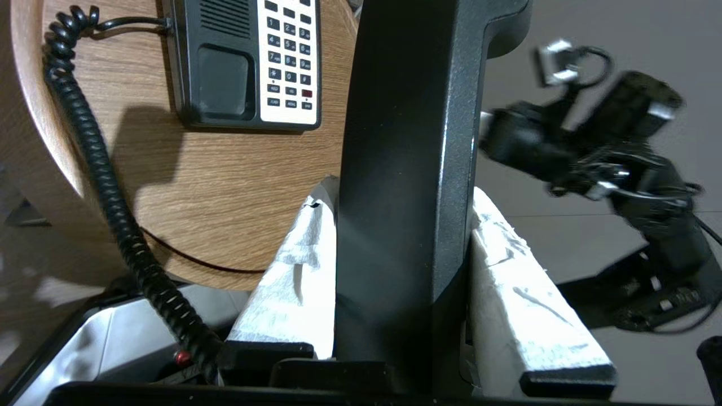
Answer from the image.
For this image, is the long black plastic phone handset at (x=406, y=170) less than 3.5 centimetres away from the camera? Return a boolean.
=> False
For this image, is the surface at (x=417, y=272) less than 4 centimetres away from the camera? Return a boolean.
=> False
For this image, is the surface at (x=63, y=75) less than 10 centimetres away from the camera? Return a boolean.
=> False
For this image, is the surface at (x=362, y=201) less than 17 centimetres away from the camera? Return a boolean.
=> True
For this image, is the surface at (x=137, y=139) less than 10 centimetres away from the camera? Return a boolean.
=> False
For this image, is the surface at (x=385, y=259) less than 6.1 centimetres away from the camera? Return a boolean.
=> False
